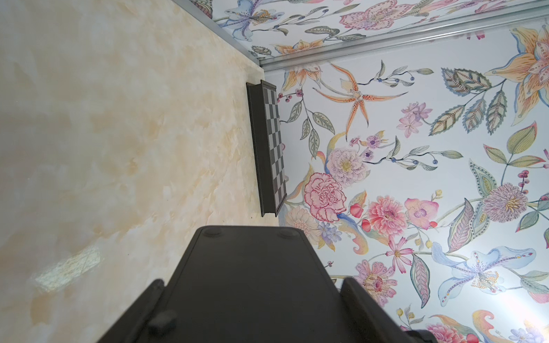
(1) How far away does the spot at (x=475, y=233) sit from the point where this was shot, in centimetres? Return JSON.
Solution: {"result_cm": 72.2}
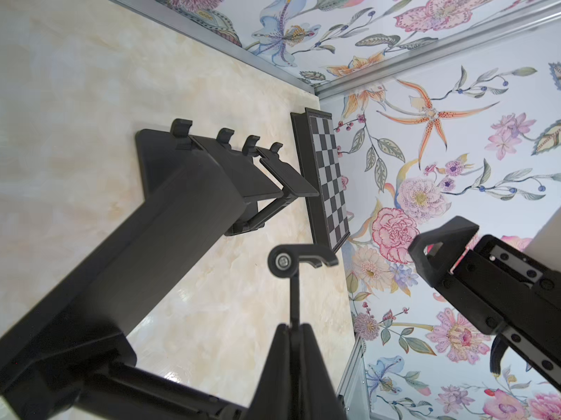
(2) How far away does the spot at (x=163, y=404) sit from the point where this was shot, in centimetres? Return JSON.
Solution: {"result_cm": 10.4}
